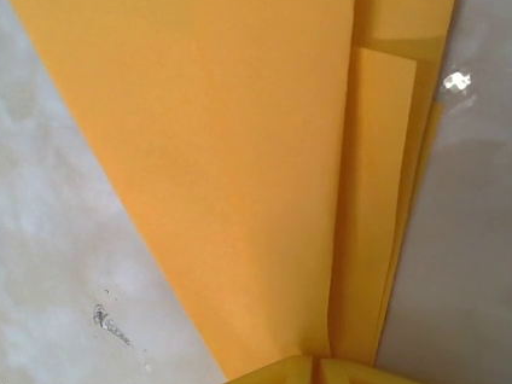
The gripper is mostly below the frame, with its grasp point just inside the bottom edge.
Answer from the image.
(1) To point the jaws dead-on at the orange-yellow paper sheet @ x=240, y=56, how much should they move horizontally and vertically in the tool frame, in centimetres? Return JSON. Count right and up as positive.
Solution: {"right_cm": -1.4, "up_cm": 6.0}
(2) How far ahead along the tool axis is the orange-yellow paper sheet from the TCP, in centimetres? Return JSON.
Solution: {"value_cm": 1.2}
